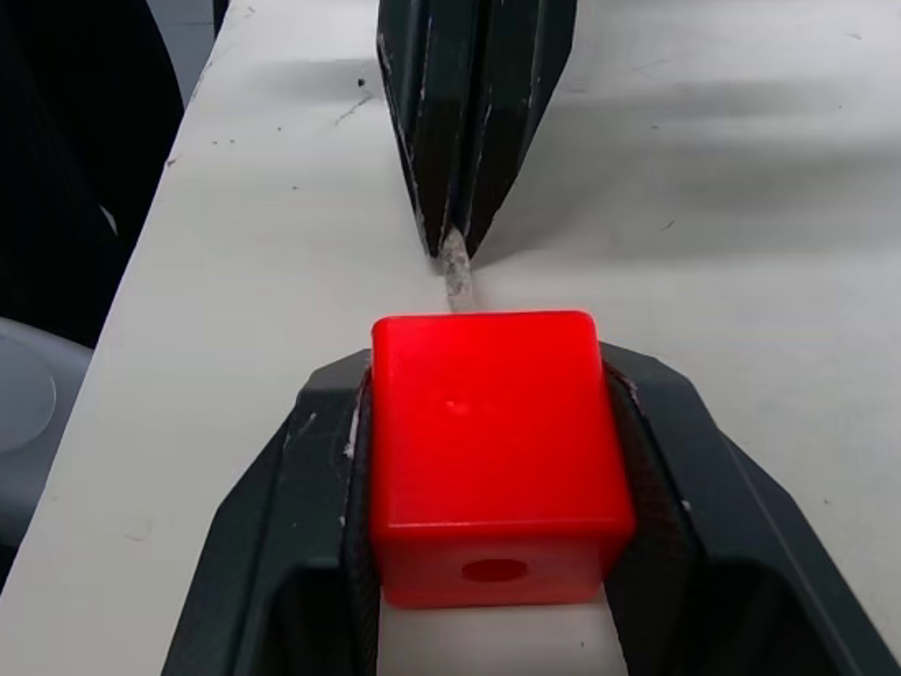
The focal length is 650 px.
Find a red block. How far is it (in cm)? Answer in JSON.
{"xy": [500, 499], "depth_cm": 7.0}
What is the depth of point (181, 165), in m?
0.144
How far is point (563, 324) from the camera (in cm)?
8.4
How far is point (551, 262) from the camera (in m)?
0.116
